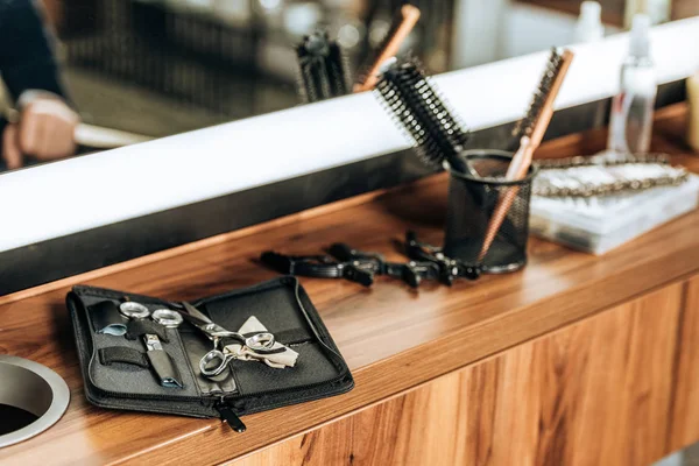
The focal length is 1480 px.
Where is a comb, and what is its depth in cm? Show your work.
Position in the image: (530, 138)
Endpoints: (481, 259), (563, 51)
Size in pixels = √((563 − 481)² + (259 − 51)²) = 224 px
Real size ≈ 21.2 cm
Distance = focal length × real size ÷ size in pixels = 1480 × 21.2 ÷ 224 = 140.1 cm
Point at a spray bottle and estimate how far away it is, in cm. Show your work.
Position in the image: (634, 94)
Endpoints: (627, 153), (643, 14)
Size in pixels = √((643 − 627)² + (153 − 14)²) = 140 px
Real size ≈ 16.0 cm
Distance = focal length × real size ÷ size in pixels = 1480 × 16.0 ÷ 140 = 169.1 cm
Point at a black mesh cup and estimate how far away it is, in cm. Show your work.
Position in the image: (481, 209)
Endpoints: (481, 150), (493, 273)
Size in pixels = √((493 − 481)² + (273 − 150)²) = 124 px
Real size ≈ 11.8 cm
Distance = focal length × real size ÷ size in pixels = 1480 × 11.8 ÷ 124 = 140.8 cm
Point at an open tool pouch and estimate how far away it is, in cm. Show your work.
Position in the image: (188, 346)
Endpoints: (78, 348), (344, 360)
Size in pixels = √((344 − 78)² + (360 − 348)²) = 266 px
Real size ≈ 22.2 cm
Distance = focal length × real size ÷ size in pixels = 1480 × 22.2 ÷ 266 = 123.5 cm
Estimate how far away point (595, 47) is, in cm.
179.2
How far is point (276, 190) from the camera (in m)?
1.509
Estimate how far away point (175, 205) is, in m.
1.443
